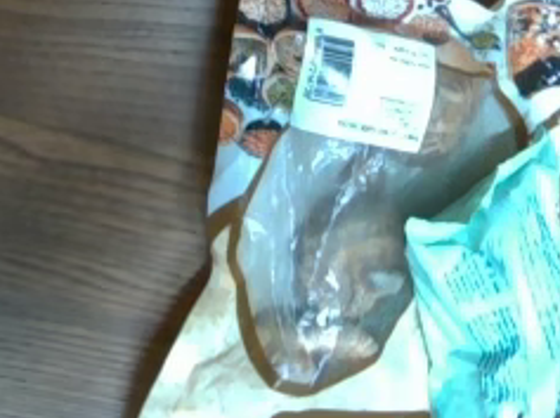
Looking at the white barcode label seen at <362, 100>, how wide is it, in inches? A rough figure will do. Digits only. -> 2
